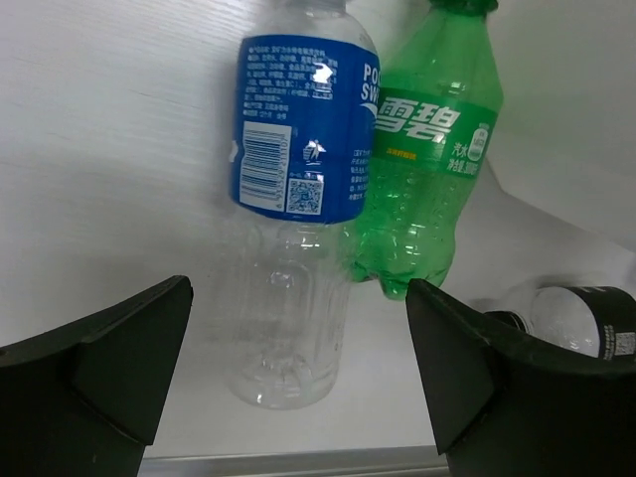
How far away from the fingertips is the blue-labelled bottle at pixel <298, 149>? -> approx. 0.052 m
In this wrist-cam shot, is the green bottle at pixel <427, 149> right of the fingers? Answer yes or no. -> yes
